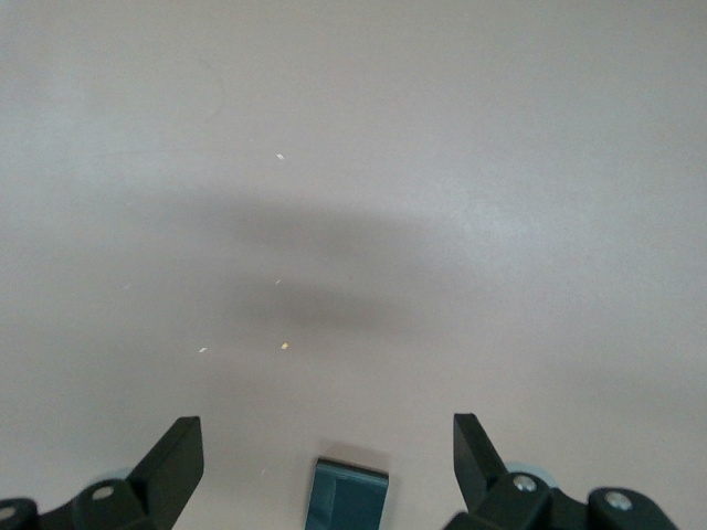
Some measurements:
Measured at the fingertips, my distance to the phone seen at (350,495) is 29.2 centimetres.
